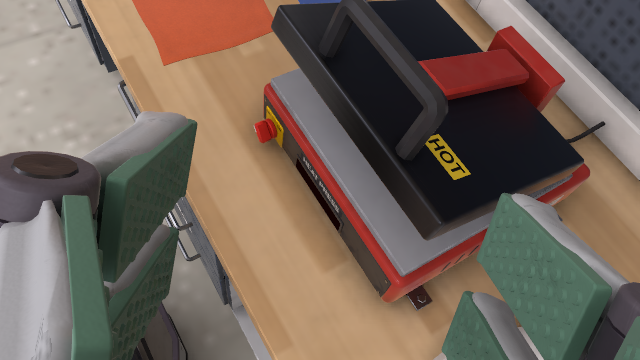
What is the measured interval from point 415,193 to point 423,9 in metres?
0.366

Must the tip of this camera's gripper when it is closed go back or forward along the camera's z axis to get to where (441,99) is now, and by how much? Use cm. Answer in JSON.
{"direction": "forward", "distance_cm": 36.9}

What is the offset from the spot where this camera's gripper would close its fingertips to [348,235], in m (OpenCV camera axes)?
(0.036, 0.055, 0.579)

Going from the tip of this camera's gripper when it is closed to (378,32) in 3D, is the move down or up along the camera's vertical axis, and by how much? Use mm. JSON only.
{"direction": "up", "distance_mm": 173}

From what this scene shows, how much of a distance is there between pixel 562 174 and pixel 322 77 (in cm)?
33.3

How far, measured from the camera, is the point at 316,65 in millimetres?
605

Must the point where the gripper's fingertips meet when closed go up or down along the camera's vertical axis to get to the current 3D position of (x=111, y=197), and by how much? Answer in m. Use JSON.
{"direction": "up", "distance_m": 0.018}

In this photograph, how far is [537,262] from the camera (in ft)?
0.364

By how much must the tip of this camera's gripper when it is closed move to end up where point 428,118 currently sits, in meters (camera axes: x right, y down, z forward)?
(0.103, -0.081, 0.377)

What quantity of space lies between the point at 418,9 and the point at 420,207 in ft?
1.216

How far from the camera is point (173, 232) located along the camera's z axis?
134 millimetres

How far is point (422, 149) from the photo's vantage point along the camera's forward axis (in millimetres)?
568

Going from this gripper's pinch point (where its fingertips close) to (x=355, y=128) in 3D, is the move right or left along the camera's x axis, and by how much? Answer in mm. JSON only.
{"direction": "right", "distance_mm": 37}

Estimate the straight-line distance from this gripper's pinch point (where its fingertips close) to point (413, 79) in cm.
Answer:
40.9

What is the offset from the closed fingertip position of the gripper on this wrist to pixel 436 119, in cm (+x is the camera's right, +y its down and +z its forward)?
(11.1, -8.0, 37.5)

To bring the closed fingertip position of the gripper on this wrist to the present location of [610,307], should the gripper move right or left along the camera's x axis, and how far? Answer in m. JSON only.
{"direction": "right", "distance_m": 0.050}

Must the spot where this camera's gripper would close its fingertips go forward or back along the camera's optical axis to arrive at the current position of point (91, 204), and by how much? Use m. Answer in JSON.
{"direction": "back", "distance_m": 0.047}

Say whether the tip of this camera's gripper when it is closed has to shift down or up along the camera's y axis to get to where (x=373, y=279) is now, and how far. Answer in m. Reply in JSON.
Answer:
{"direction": "down", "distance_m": 0.112}

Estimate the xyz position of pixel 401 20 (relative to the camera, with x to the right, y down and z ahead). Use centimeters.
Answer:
(11.5, -22.4, 72.6)

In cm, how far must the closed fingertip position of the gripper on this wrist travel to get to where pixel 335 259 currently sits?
61.2
